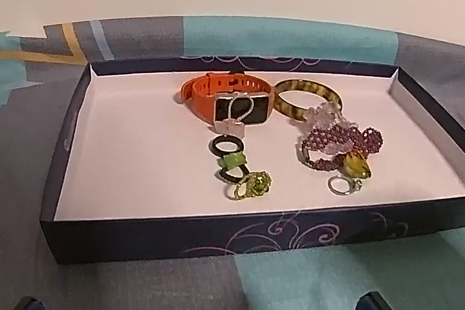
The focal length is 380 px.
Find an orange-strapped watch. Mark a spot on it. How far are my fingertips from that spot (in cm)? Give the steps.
Where the fingertips would meet: at (199, 289), depth ≈ 13.1 cm
Orange-strapped watch: at (233, 102), depth ≈ 26.7 cm
Ahead = object depth - fingertip depth = 26.7 - 13.1 = 13.6 cm
Right of the fingertips ≈ 2.4 cm
Down from the fingertips ≈ -9.8 cm
Total distance = √(ahead² + right² + down²) = √(13.6² + 2.4² + (-9.8)²) = 16.9 cm
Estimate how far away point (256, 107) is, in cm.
27.9
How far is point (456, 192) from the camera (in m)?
0.240
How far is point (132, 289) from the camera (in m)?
0.180
